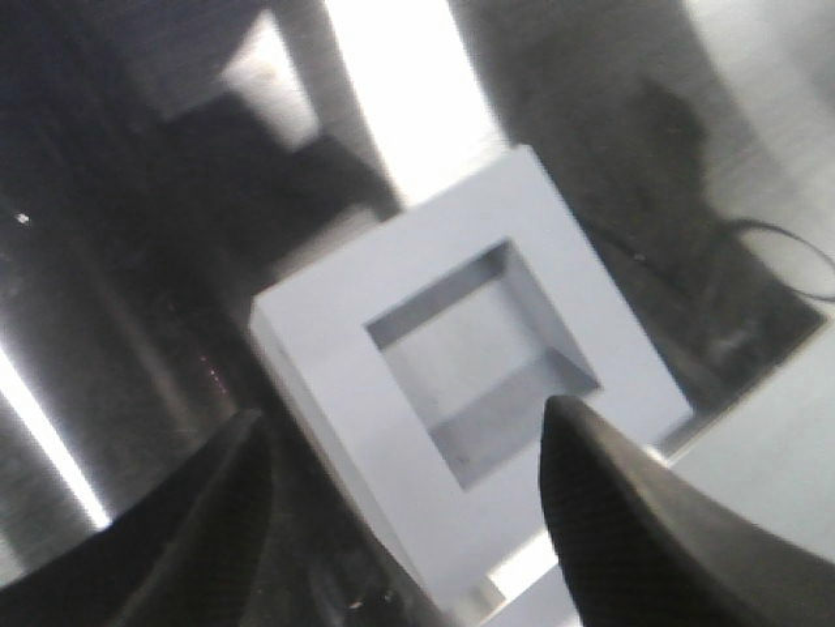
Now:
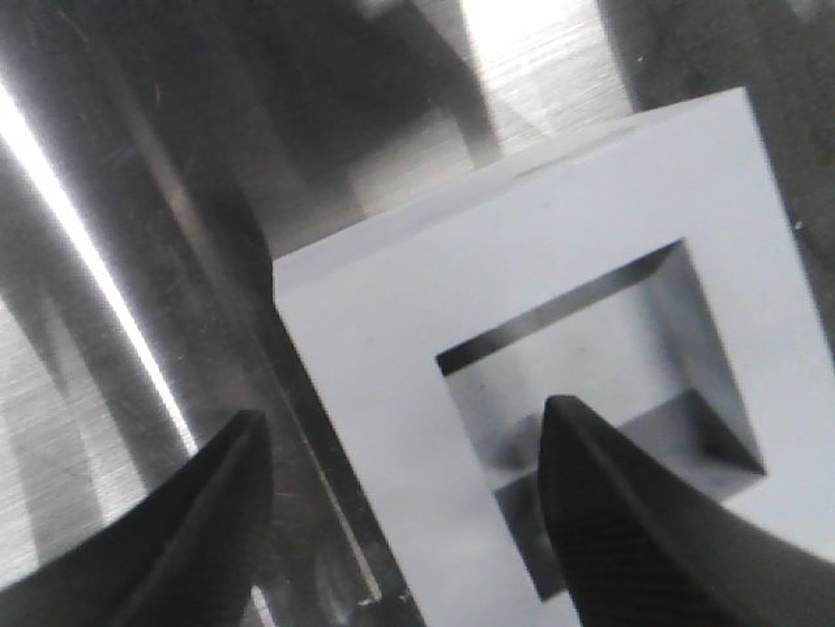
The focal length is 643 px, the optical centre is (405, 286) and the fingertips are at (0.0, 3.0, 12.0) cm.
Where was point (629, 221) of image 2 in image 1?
[472, 229]
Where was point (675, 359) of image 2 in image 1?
[532, 328]
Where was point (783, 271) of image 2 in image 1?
[579, 251]
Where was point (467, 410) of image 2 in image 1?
[399, 372]
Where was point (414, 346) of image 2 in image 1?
[346, 317]
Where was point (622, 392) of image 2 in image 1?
[502, 352]
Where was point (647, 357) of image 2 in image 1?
[512, 327]
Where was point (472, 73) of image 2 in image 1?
[378, 177]
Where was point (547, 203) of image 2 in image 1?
[418, 222]
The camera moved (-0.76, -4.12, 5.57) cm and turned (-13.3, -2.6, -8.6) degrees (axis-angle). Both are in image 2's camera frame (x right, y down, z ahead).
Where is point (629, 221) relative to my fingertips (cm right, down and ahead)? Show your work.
Match in image 1: (472, 229)
Lens distortion: small
Corrected for the turn = (472, 229) rotated by (13.3, 2.6, 8.6) degrees = (525, 86)
Shift in y = 86 - 221 = -135 px
Pixels from centre = 86 - 286 = -200 px
Depth = (focal length × move down - pixels from centre × move ahead) / shift = (643 × (-4.12) - (-200) × 5.57) / (-135) = (-2649.16 - (-1114)) / (-135) = -1535.16 / (-135) = 11.4 cm
Right of the camera = (x - centre x) × depth / focal length = (629 - 405) × 11.4 / 643 = 4.0 cm
Down from the camera = (y - centre y) × depth / focal length = (221 - 286) × 11.4 / 643 = -1.2 cm
Offset = (right, down, depth) - fingertips = (4.0, -1.2, 11.4) - (0.0, 3.0, 12.0) = (4.0, -4.2, -0.6) cm
Would closing now pinch that exact spot? no
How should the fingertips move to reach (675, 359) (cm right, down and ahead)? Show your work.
Match in image 1: (532, 328)
Lens distortion: small
Corrected for the turn = (532, 328) rotated by (13.3, 2.6, 8.6) degrees = (567, 199)
Shift in y = 199 - 359 = -160 px
Pixels from centre = 199 - 286 = -87 px
Depth = (focal length × move down - pixels from centre × move ahead) / shift = (643 × (-4.12) - (-87) × 5.57) / (-160) = (-2649.16 - (-484.59)) / (-160) = -2164.57 / (-160) = 13.5 cm
Right of the camera = (x - centre x) × depth / focal length = (675 - 405) × 13.5 / 643 = 5.7 cm
Down from the camera = (y - centre y) × depth / focal length = (359 - 286) × 13.5 / 643 = 1.5 cm
Offset = (right, down, depth) - fingertips = (5.7, 1.5, 13.5) - (0.0, 3.0, 12.0) = (5.7, -1.5, 1.5) cm
Would closing now pinch that exact spot? no
